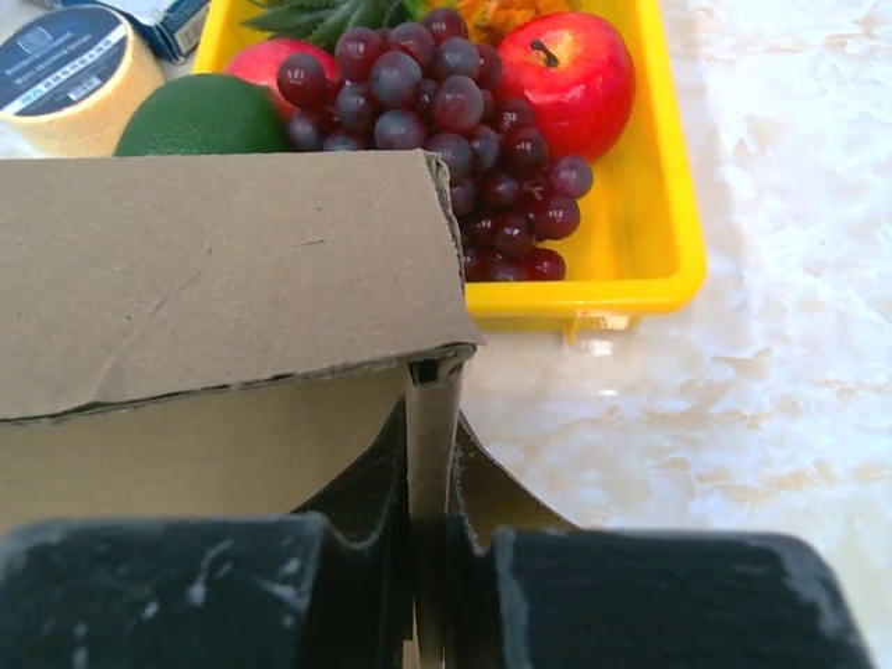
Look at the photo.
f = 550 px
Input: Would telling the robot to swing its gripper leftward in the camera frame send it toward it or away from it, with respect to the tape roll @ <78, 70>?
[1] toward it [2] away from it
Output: 1
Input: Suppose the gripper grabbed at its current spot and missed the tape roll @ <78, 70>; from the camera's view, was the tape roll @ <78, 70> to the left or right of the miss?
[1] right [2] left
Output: 2
